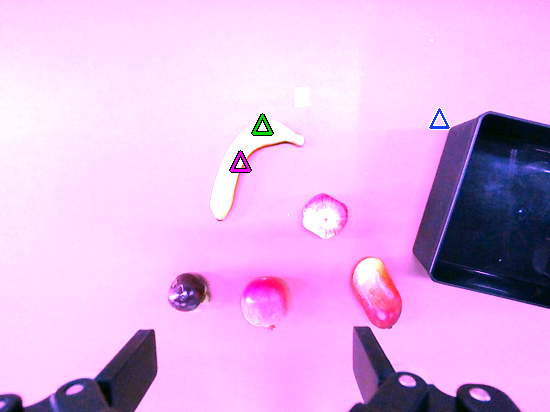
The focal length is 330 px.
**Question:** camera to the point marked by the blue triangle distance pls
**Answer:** The estimated depth of the point marked by the blue triangle from the camera is 0.526 meters.

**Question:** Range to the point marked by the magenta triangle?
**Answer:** The z-distance from the camera to the point marked by the magenta triangle is 0.512 meters.

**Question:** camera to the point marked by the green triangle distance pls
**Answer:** The point marked by the green triangle lies at roughly 0.508 meters from the camera.

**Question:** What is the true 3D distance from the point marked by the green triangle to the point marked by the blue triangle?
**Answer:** Straight-line distance, the point marked by the green triangle to the point marked by the blue triangle: 0.281 meters.

